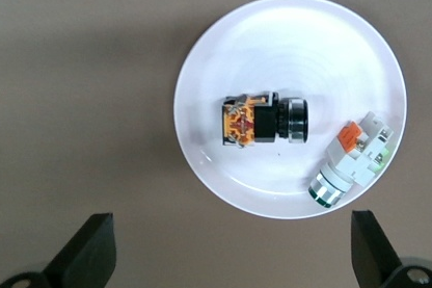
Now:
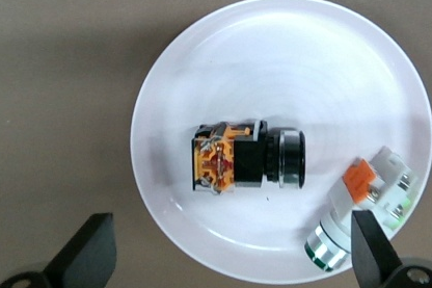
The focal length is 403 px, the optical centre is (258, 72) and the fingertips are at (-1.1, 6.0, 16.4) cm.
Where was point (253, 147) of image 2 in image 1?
[268, 111]
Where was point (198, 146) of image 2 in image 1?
[227, 111]
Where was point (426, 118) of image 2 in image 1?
[401, 89]
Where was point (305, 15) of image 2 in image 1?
[307, 10]
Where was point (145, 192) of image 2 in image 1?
[186, 149]
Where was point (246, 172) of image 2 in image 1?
[263, 130]
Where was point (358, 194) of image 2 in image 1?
[349, 146]
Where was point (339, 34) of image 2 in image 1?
[334, 25]
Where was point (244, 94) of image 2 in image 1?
[260, 71]
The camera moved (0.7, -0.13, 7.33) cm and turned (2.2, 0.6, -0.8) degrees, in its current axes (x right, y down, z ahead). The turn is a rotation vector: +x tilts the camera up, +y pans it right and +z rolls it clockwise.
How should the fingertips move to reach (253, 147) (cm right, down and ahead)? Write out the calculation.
Same point in image 1: (268, 111)
Lens distortion: small
With the camera's turn undone = (268, 111) rotated by (-2.2, -0.6, 0.8) degrees = (263, 127)
Parallax in y = 127 − 147 = -20 px
Pixels from centre = 127 − 72 = 55 px
Depth = (focal length × move down − pixels from centre × move ahead) ÷ parallax = (403 × (-0.13) − 55 × 7.33) ÷ (-20) = (-52.39 − 403.15) ÷ (-20) = -455.54 ÷ (-20) = 22.8 cm
Right of the camera = (x − centre x) × depth ÷ focal length = (253 − 258) × 22.8 ÷ 403 = -0.3 cm
Down from the camera = (y − centre y) × depth ÷ focal length = (147 − 72) × 22.8 ÷ 403 = 4.2 cm
Offset = (right, down, depth) − fingertips = (-0.3, 4.2, 22.8) − (-1.1, 6.0, 16.4) = (0.8, -1.8, 6.4) cm
Between the fingers? no
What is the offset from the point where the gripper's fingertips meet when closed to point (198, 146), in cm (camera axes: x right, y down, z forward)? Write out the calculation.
Same point in image 1: (227, 111)
Lens distortion: small
With the camera's turn undone = (227, 111) rotated by (-2.2, -0.6, 0.8) degrees = (222, 126)
Parallax in x = 222 − 198 = 24 px
Pixels from centre = 222 − 258 = -36 px
Depth = (focal length × move right − pixels from centre × move ahead) ÷ parallax = (403 × 0.7 − (-36) × 7.33) ÷ 24 = (282.1 − (-263.88)) ÷ 24 = 545.98 ÷ 24 = 22.7 cm
Right of the camera = (x − centre x) × depth ÷ focal length = (198 − 258) × 22.7 ÷ 403 = -3.4 cm
Down from the camera = (y − centre y) × depth ÷ focal length = (146 − 72) × 22.7 ÷ 403 = 4.2 cm
Offset = (right, down, depth) − fingertips = (-3.4, 4.2, 22.7) − (-1.1, 6.0, 16.4) = (-2.3, -1.8, 6.3) cm
Between the fingers? no
